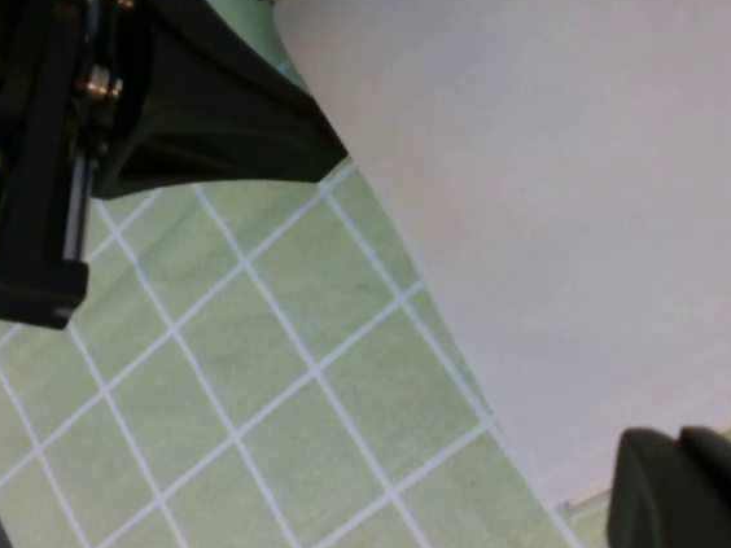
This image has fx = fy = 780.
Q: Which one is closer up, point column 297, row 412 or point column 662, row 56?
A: Point column 662, row 56 sits closer.
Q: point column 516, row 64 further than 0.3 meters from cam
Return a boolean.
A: False
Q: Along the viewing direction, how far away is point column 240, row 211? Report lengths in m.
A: Depth: 0.287 meters.
